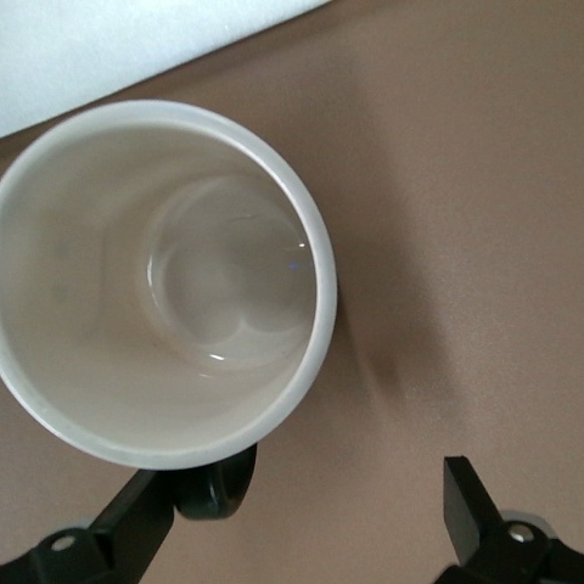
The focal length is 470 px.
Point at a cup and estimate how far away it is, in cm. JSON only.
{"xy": [155, 280], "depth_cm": 20.5}
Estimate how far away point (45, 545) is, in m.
0.102
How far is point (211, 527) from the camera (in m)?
0.214
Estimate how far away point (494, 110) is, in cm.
19.4
